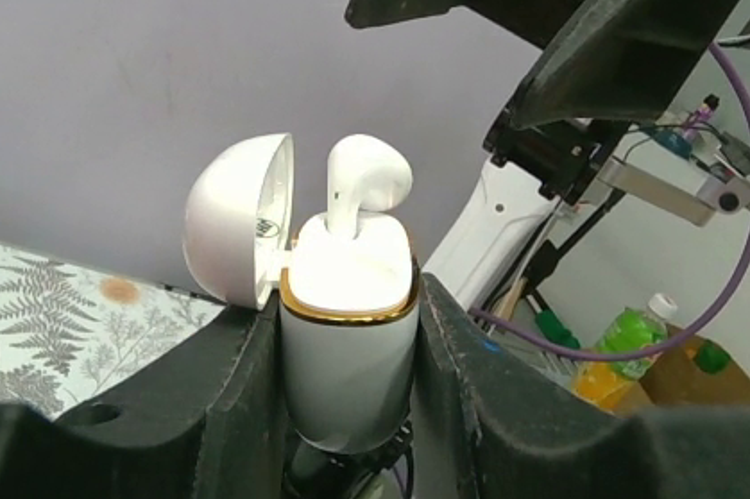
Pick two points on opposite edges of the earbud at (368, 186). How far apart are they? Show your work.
Actual size: about 1.7 cm
Opposite edges: (329, 186), (411, 188)
Size in pixels = sqrt((411 - 329)^2 + (188 - 186)^2) = 82 px
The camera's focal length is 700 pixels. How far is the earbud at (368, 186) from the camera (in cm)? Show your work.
Depth = focal length * actual size / size in pixels = 700 * 1.7 / 82 = 14.5 cm
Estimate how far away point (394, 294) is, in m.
0.110
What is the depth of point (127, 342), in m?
0.657
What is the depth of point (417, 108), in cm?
76.8
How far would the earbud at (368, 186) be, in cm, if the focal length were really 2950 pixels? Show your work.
Depth = focal length * actual size / size in pixels = 2950 * 1.7 / 82 = 61.2 cm
